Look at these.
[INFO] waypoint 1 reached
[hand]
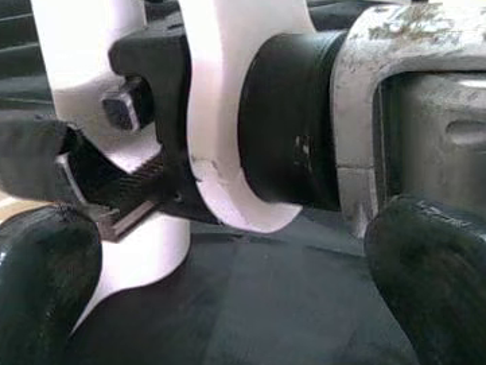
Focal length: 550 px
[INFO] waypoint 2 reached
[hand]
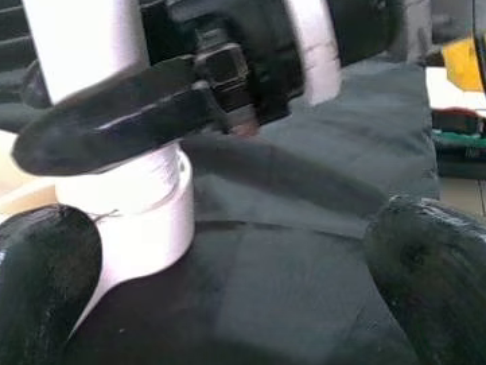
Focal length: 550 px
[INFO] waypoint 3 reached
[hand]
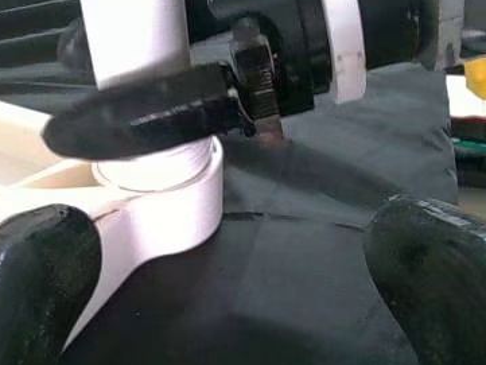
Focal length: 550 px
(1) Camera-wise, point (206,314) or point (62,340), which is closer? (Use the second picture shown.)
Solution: point (62,340)
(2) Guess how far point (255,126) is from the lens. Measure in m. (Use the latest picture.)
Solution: 0.191 m
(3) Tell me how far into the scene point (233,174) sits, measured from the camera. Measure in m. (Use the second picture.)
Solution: 0.320 m
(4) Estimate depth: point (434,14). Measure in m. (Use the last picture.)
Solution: 0.178 m
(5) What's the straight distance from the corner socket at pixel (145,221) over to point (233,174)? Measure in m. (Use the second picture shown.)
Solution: 0.092 m
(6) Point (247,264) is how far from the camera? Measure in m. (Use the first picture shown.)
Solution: 0.271 m
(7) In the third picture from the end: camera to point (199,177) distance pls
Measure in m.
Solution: 0.126 m
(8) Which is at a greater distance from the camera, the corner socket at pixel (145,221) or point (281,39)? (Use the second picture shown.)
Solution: the corner socket at pixel (145,221)
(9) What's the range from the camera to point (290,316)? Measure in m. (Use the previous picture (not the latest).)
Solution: 0.235 m
